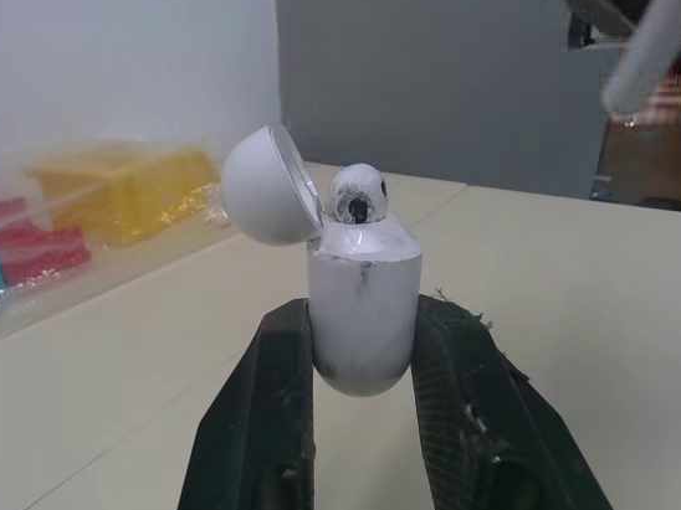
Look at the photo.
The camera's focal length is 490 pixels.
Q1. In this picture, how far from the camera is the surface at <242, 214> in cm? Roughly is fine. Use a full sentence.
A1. The surface at <242, 214> appears at a camera distance of 8 cm.

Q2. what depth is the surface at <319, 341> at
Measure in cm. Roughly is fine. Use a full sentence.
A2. The depth of the surface at <319, 341> is 9 cm.

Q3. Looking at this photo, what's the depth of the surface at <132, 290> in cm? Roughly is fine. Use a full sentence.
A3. The distance between the camera and the surface at <132, 290> comes out to 38 cm.

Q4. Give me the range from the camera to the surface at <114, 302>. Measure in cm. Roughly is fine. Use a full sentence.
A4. The depth of the surface at <114, 302> is 36 cm.

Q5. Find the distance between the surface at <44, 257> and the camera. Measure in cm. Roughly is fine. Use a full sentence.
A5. From where the picture was taken, the surface at <44, 257> is about 41 cm away.

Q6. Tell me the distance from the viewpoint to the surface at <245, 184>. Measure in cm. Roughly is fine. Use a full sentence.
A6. The estimated depth of the surface at <245, 184> from the camera is 8 cm.

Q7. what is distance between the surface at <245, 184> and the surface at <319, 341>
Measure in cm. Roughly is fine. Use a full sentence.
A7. The direct distance between the surface at <245, 184> and the surface at <319, 341> works out to 3 cm.

